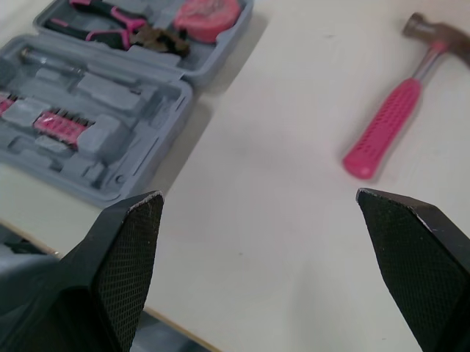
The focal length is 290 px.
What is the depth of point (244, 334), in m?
0.17
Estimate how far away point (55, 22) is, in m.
0.29
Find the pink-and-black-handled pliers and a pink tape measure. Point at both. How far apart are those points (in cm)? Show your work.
Pink-and-black-handled pliers: at (136, 32), depth ~ 27.7 cm
Pink tape measure: at (204, 18), depth ~ 26.2 cm
Offset across the image ~ 6.8 cm
Depth offset = 27.7 - 26.2 = 1.5 cm
Distance = sqrt(offset across the image**2 + depth offset**2) = sqrt(6.8**2 + 1.5**2) = 7.0 cm
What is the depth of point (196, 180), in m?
0.21
